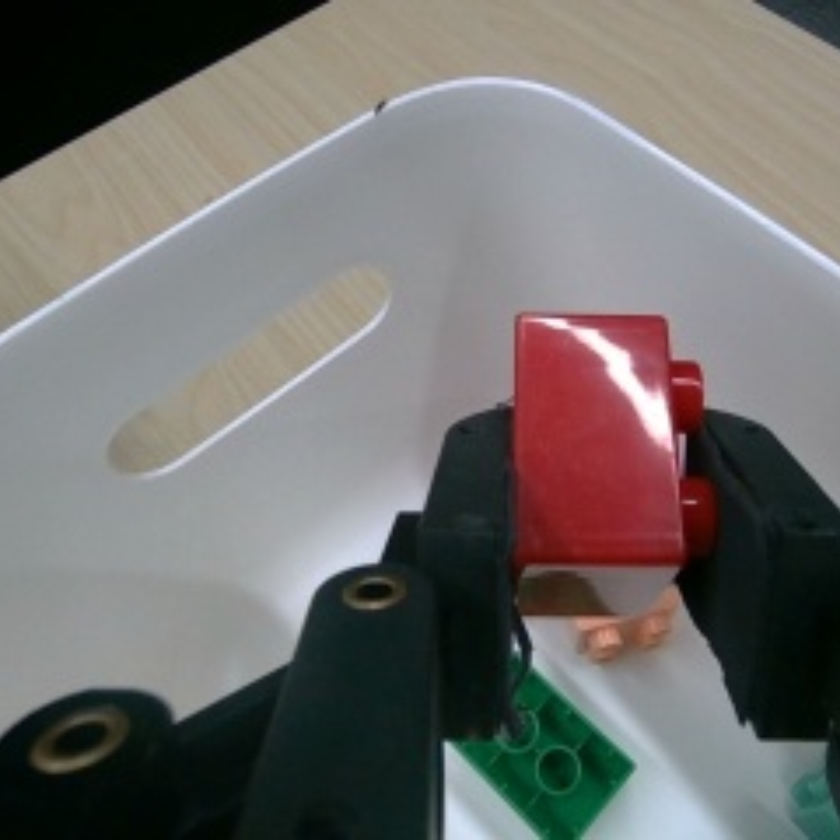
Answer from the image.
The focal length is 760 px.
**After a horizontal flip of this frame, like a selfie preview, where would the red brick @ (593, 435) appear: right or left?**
Left.

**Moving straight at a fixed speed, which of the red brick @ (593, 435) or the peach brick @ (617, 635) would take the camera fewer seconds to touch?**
The red brick.

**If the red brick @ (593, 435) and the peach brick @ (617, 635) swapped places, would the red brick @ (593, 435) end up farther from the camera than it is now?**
Yes.

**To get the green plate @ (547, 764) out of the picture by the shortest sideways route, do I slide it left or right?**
Right.

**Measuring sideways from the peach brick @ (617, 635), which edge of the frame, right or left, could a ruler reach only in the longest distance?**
Left.

